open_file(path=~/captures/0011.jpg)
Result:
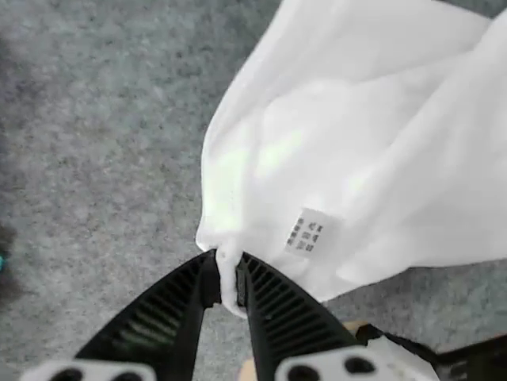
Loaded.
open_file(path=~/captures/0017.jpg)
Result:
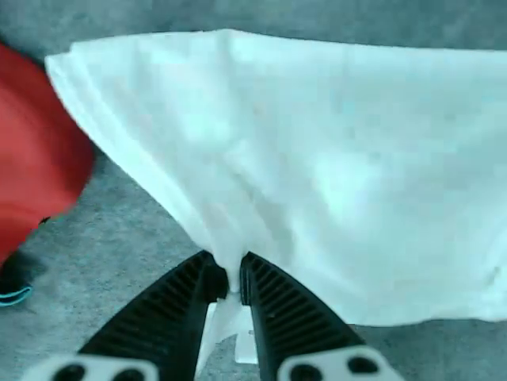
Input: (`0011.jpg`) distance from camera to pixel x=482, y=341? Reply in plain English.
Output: Roughly 22.7 cm from the viewpoint.
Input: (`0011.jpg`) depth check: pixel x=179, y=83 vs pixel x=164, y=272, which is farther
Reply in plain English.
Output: Looks like pixel x=164, y=272.
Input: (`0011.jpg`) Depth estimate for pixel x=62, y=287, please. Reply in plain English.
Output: The camera is 17.7 cm from pixel x=62, y=287.
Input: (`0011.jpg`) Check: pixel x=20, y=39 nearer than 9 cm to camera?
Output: no
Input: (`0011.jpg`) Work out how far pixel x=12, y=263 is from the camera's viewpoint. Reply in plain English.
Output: Around 16.7 cm.
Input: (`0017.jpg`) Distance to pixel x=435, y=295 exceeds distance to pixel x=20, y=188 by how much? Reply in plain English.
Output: by 4.8 cm
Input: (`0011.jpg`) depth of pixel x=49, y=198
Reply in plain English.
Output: It's about 15.0 cm away.
